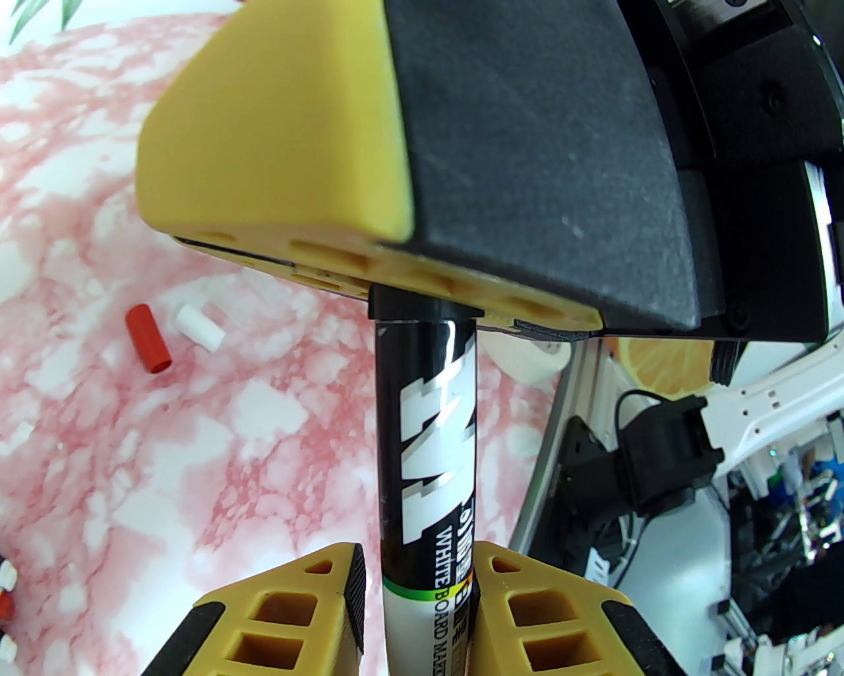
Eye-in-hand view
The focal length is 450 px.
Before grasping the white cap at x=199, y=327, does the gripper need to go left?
Yes
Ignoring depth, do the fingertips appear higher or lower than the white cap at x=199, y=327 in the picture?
Lower
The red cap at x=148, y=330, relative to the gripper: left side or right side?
Left
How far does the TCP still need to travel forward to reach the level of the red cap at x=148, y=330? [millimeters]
About 138 mm
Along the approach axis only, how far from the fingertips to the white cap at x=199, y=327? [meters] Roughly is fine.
About 0.16 m
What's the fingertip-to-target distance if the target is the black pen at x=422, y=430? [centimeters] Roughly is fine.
About 5 cm
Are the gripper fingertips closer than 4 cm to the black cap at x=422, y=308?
No
